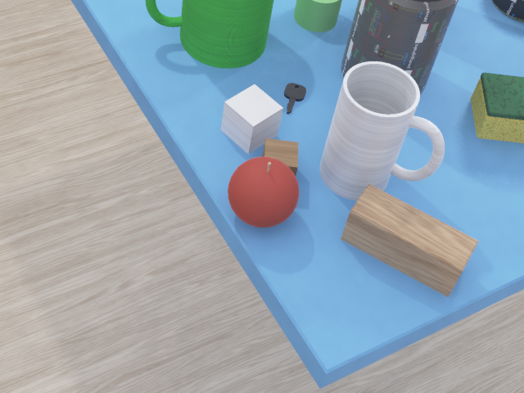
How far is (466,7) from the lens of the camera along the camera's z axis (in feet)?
3.278

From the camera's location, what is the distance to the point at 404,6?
78.6cm

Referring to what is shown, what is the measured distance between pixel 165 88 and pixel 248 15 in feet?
0.347

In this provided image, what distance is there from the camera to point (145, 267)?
1723mm

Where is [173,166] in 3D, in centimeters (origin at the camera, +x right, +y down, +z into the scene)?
(-18.6, -6.3, 188.8)

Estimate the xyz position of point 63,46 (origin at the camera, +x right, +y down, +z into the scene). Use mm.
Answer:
(-461, -349, 2069)

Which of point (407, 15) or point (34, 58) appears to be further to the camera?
point (34, 58)

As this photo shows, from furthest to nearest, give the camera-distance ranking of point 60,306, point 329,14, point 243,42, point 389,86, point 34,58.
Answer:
1. point 34,58
2. point 60,306
3. point 329,14
4. point 243,42
5. point 389,86

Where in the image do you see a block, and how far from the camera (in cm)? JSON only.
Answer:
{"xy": [408, 240], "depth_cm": 73.0}

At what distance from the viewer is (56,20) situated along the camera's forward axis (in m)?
2.119

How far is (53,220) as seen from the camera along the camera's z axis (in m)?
1.762

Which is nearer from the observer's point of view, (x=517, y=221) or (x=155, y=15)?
(x=517, y=221)

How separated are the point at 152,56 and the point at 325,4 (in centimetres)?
18.4

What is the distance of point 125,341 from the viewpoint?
161.9 centimetres

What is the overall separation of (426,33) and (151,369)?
3.181 ft

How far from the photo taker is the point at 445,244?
2.404ft

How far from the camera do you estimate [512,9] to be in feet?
3.232

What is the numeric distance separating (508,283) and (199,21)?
1.228ft

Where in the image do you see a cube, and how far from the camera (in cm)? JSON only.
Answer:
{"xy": [250, 119], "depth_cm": 79.7}
